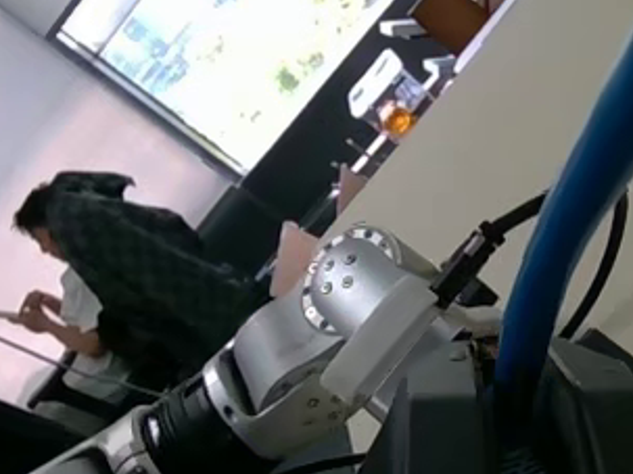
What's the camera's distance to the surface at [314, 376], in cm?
around 32.0 cm
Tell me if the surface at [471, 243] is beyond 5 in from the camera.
yes
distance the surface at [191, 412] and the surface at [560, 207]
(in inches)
around 12.3 in
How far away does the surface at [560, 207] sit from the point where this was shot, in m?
around 0.065 m
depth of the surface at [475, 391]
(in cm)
around 7.5 cm
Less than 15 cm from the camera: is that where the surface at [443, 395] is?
yes
